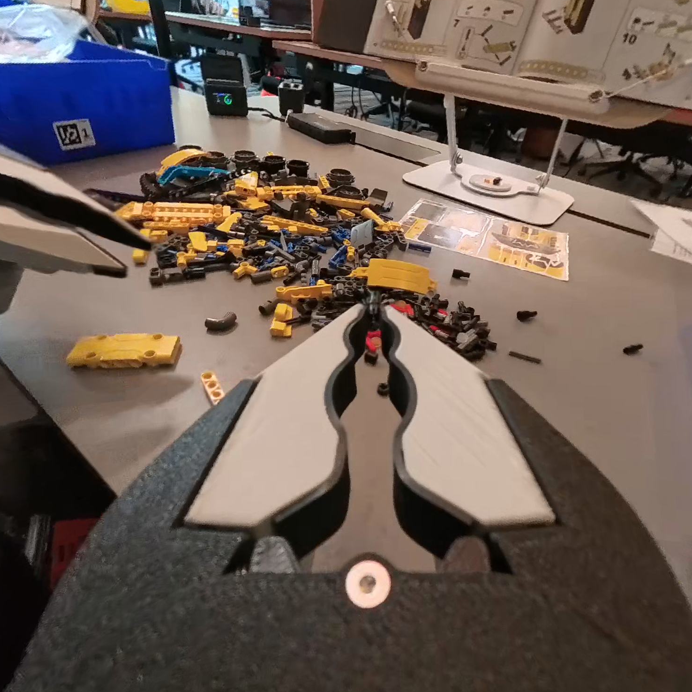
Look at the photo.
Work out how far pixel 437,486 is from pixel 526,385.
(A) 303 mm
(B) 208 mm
B
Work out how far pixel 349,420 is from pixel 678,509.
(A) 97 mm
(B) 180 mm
B
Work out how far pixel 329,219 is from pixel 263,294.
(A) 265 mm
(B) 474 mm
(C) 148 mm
C
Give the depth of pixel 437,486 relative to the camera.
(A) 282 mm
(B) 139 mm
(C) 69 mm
C
